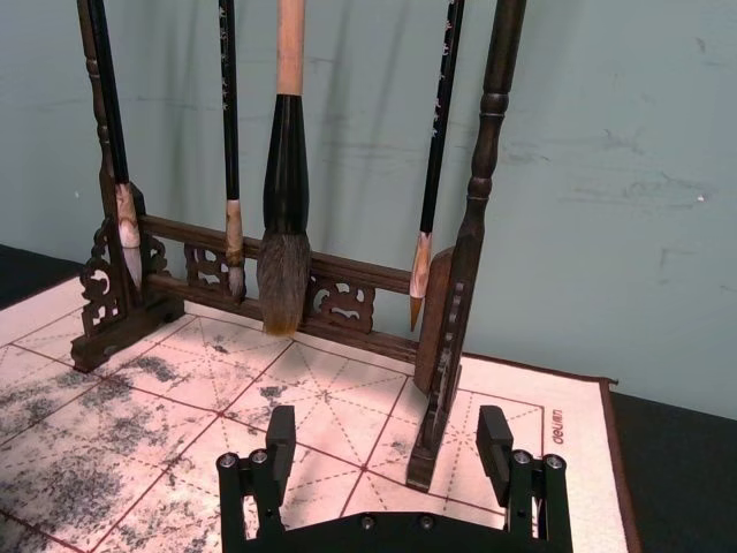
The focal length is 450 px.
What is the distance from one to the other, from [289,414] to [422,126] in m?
0.252

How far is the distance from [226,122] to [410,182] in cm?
15.3

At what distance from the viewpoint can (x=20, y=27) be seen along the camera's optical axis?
411mm

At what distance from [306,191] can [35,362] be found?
248mm

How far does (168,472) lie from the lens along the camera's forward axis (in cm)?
24.9

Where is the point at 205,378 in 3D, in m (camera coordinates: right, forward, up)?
(-0.117, 0.322, -0.072)

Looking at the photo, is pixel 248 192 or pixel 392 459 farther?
pixel 248 192

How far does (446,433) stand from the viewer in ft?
0.956

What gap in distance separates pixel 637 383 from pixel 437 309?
206mm

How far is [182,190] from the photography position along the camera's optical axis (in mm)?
433

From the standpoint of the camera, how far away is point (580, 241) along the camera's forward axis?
328 mm

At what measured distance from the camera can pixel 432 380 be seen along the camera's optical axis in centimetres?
26.2

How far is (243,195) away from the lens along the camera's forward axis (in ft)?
1.353

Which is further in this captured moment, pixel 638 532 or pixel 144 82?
pixel 144 82

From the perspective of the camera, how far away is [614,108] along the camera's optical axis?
0.292 m

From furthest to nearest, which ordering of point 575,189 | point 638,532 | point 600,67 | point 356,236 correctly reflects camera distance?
point 356,236 → point 575,189 → point 600,67 → point 638,532

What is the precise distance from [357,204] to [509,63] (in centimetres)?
19.3

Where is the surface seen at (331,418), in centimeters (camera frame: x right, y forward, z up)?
(-2.5, 29.6, -9.2)

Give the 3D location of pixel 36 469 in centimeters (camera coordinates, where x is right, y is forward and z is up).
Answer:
(-18.3, 24.6, -10.5)

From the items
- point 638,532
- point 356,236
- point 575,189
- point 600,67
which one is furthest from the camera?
point 356,236

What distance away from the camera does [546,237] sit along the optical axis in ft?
1.096

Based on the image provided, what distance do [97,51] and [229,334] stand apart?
217 millimetres

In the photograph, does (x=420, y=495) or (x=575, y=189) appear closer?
(x=420, y=495)
